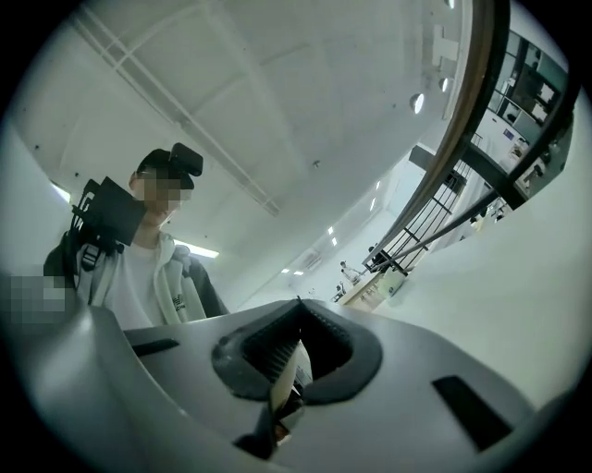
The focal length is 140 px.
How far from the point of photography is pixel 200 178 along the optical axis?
2.091 metres
